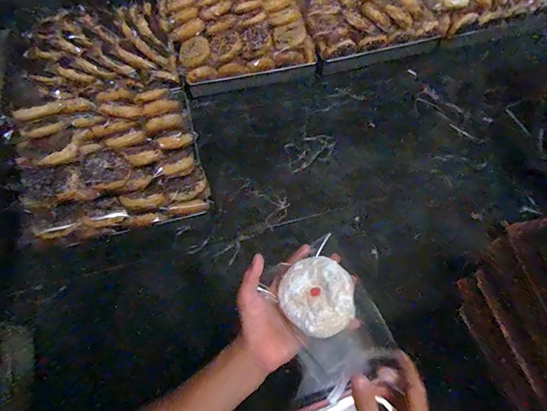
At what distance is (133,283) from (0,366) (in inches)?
11.40

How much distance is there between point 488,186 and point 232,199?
673mm

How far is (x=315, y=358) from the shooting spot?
2.371 ft

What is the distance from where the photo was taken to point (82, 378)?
801 millimetres

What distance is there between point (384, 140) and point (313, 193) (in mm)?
294

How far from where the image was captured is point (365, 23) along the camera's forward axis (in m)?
1.03

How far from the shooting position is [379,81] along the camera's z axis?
1.11 metres

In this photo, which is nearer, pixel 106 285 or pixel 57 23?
pixel 106 285

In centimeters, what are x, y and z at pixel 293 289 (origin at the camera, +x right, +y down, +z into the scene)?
(2.3, 9.8, 41.0)

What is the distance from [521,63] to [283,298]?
113.2cm

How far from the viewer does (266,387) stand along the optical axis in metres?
0.71

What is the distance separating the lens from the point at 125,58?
3.142 ft

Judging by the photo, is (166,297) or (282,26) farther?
(282,26)

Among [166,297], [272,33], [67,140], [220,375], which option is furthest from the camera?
[272,33]

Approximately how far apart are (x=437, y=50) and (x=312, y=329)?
3.532 feet

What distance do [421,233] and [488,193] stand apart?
21.1 centimetres

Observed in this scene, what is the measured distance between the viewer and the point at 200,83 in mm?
1015

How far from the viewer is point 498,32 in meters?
1.09

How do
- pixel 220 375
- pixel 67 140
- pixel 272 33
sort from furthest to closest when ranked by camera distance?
pixel 272 33
pixel 67 140
pixel 220 375

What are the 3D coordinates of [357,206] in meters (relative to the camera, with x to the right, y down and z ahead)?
(0.225, 0.003, 0.931)

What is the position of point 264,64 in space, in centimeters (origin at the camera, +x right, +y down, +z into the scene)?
(-2.7, -41.9, 102.6)

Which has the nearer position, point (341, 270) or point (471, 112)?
point (341, 270)

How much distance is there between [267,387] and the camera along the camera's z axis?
708 millimetres
